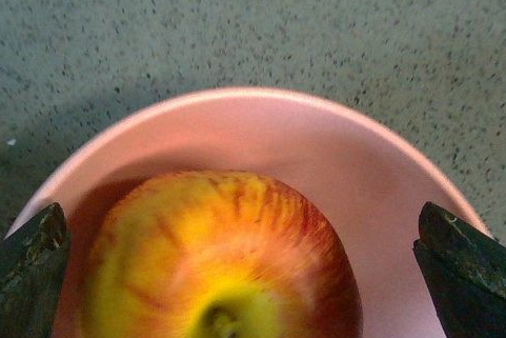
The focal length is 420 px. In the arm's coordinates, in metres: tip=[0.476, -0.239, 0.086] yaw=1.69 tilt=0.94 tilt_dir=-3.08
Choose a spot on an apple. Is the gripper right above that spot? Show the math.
Apple: at (217, 270)
Going straight down, the gripper lands at: (234, 209)
Error right in the picture ≈ -0.005 m
Error up in the picture ≈ -0.015 m
Picture right, in the arm's axes = (cos(yaw), sin(yaw)) = (cos(1.69), sin(1.69)) = (-0.119, 0.993)
Picture up, in the arm's axes = (-sin(yaw), cos(yaw)) = (-0.993, -0.119)
Move = error right * picture right + error up * picture up = -0.005 * (-0.119, 0.993) + (-0.015) * (-0.993, -0.119) = (0.015, -0.003) m
Target = tip + move = (0.476, -0.239) + (0.015, -0.003) = (0.491, -0.242) m
Distance to move = sqrt(0.015^2 + (-0.003)^2) = 0.015 m
Lined up (within 0.02 m)? 0.015 < 0.02, so yes
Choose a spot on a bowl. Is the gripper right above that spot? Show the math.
Bowl: at (362, 175)
Going straight down, the gripper lands at: (234, 209)
Error right in the picture ≈ 0.040 m
Error up in the picture ≈ 0.014 m
Picture right, in the arm's axes = (cos(yaw), sin(yaw)) = (cos(1.69), sin(1.69)) = (-0.119, 0.993)
Picture up, in the arm's axes = (-sin(yaw), cos(yaw)) = (-0.993, -0.119)
Move = error right * picture right + error up * picture up = 0.040 * (-0.119, 0.993) + 0.014 * (-0.993, -0.119) = (-0.019, 0.038) m
Target = tip + move = (0.476, -0.239) + (-0.019, 0.038) = (0.457, -0.201) m
Distance to move = sqrt((-0.019)^2 + 0.038^2) = 0.042 m
Lined up (within 0.02 m)? 0.042 >= 0.02, so no
